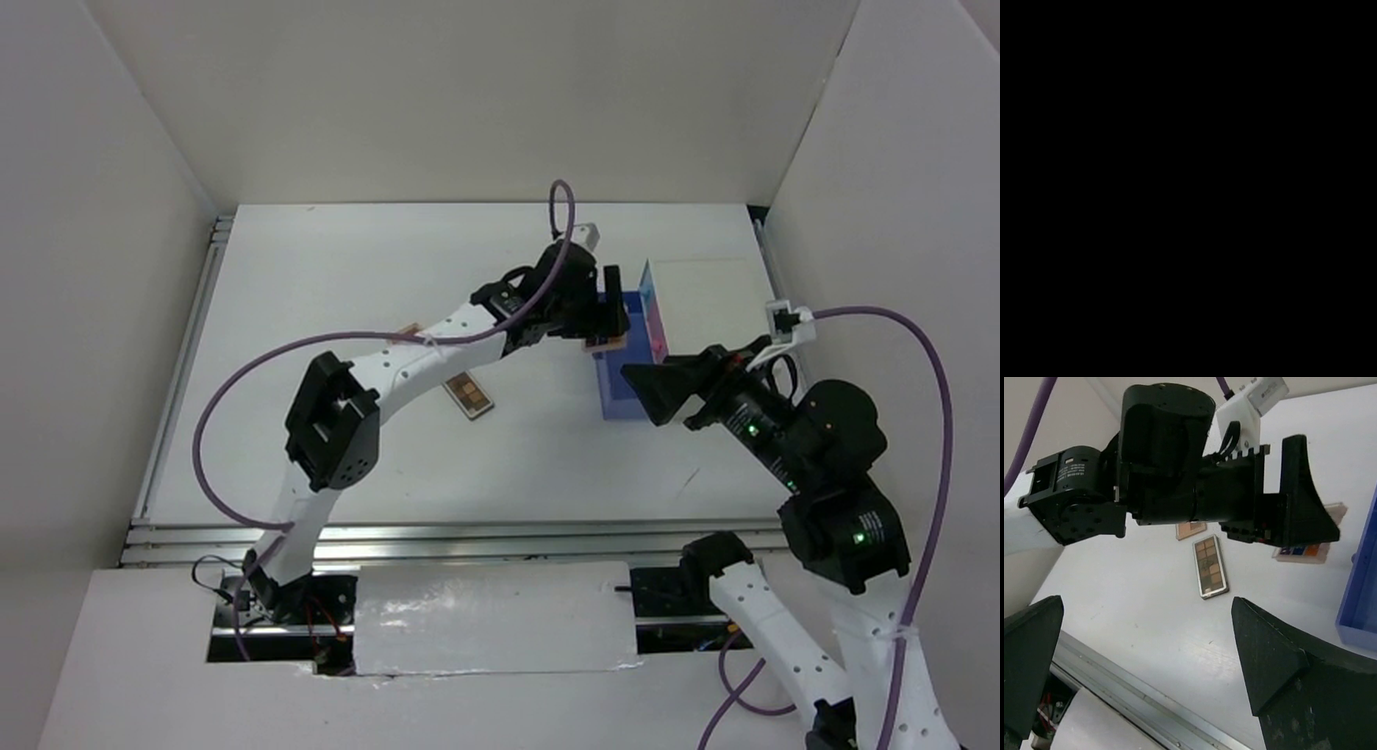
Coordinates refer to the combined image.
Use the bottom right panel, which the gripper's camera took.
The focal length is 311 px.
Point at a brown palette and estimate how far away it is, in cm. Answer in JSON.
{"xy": [1209, 566], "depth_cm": 58.5}
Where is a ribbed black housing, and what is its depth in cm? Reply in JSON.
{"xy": [1245, 487], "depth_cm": 28.5}
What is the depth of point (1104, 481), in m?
0.262
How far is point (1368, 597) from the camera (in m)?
0.417
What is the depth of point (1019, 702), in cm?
10.4
